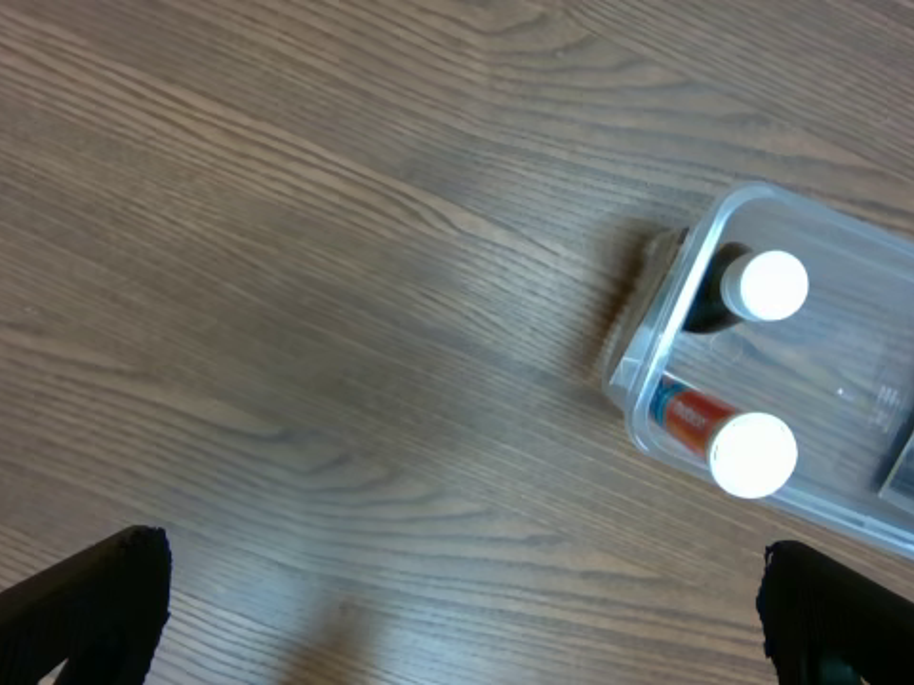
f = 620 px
Right now, the white cap at (762, 286) is 213 mm from the gripper tips.
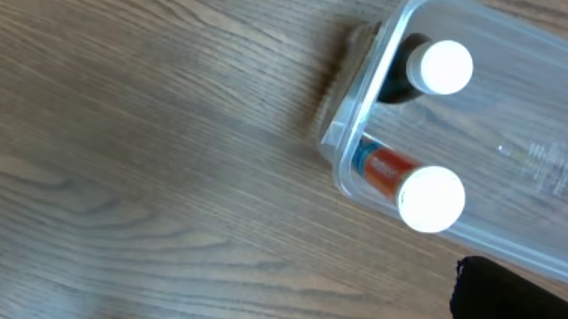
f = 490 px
Right now, the bottle at (432, 65) is 210 mm from the gripper tips.
